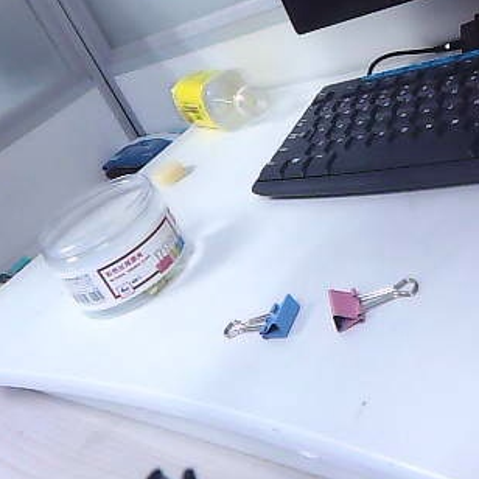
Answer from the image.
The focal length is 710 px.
Question: Does a 8 centimeters opening suffice to grasp the yellow-labelled bottle at column 212, row 98 across its width?
Answer: Yes.

Question: Estimate the camera's range to the yellow-labelled bottle at column 212, row 98. Tell me briefly.
Answer: 74.3 centimeters, roughly.

